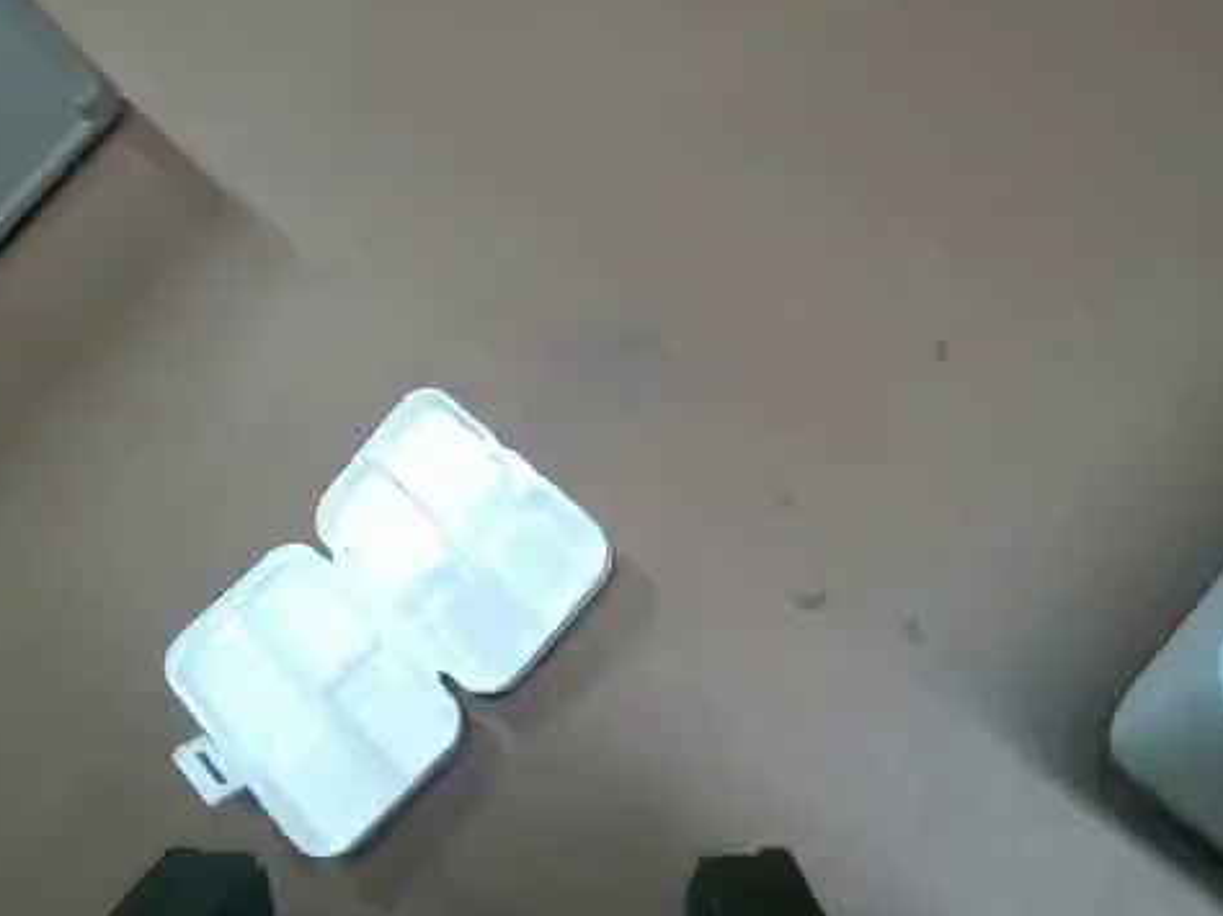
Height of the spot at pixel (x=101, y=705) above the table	0.0 centimetres.
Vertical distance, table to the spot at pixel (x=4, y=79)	5.9 centimetres.
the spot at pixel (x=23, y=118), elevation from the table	4.1 centimetres.
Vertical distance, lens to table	34.7 centimetres.
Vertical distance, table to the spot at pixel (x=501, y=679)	1.6 centimetres.
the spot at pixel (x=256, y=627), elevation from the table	1.5 centimetres.
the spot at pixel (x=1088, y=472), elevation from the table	0.0 centimetres.
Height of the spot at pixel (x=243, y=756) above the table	2.3 centimetres.
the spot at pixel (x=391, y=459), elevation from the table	1.6 centimetres.
